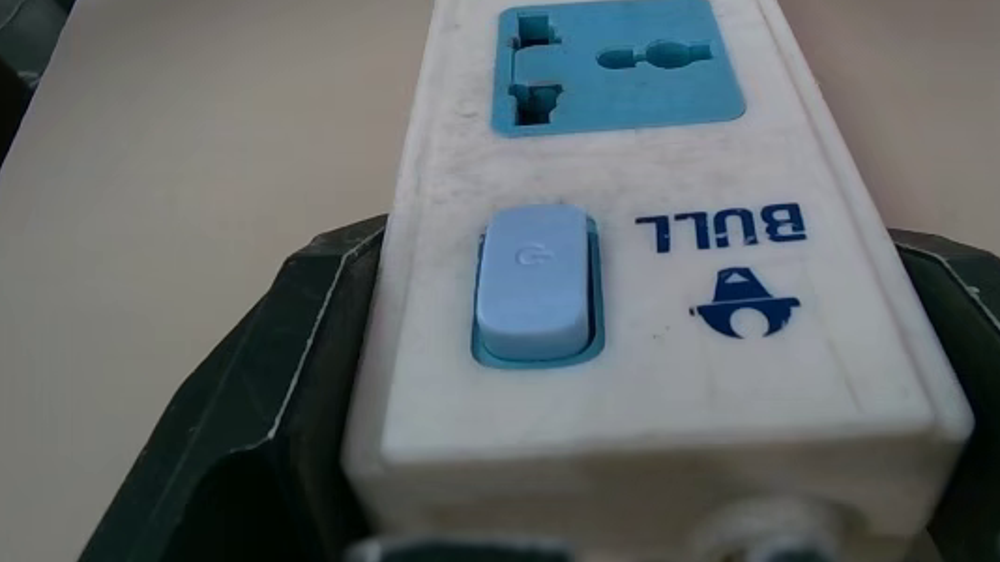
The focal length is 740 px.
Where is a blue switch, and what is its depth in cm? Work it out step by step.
Location: (530, 283)
Edge pixels: (476, 285), (598, 285)
Size in the image = 598 - 476 = 122 px
Actual size ≈ 1.2 cm
Depth = focal length × actual size / size in the image = 740 × 1.2 / 122 = 7.3 cm
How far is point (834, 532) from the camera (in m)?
0.065
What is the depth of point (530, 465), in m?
0.062
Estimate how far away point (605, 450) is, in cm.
6.1
